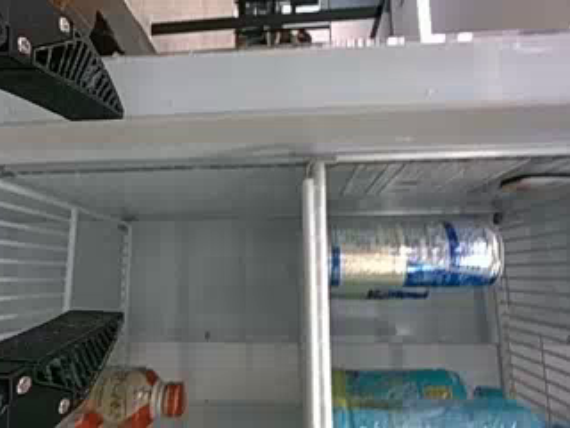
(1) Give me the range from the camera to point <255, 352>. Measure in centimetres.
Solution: 57.5
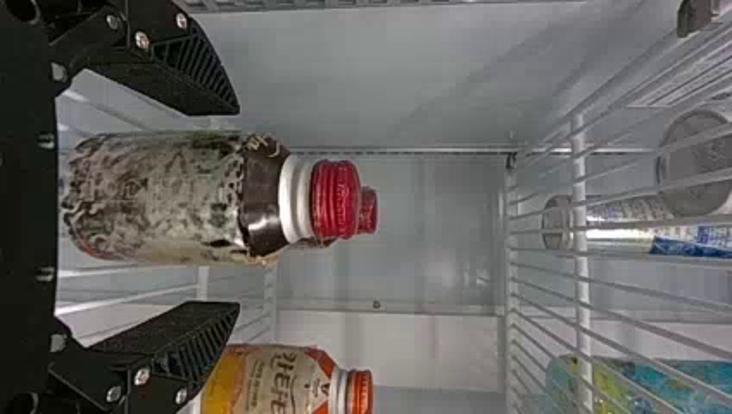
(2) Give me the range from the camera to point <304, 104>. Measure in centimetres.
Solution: 29.8
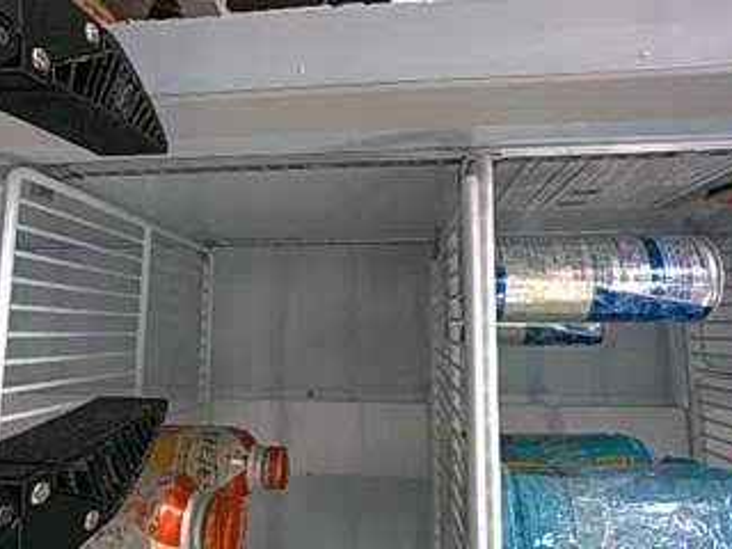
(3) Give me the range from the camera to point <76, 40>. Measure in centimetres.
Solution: 11.6
